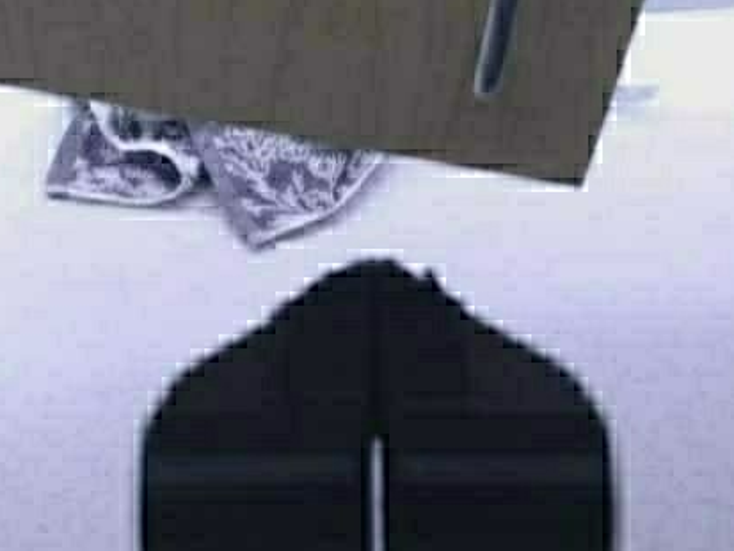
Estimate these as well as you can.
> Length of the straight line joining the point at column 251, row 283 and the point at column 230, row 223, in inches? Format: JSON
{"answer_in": 1.7}
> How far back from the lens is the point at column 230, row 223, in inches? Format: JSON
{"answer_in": 28.4}
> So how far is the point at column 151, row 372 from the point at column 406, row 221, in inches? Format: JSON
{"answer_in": 7.6}
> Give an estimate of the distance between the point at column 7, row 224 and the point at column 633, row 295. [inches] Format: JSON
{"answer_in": 15.0}
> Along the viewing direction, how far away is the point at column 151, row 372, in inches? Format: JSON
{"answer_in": 25.7}
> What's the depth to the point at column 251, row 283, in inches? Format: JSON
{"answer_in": 27.6}
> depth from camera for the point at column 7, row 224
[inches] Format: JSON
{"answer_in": 28.0}
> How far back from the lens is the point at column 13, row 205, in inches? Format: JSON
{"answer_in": 28.4}
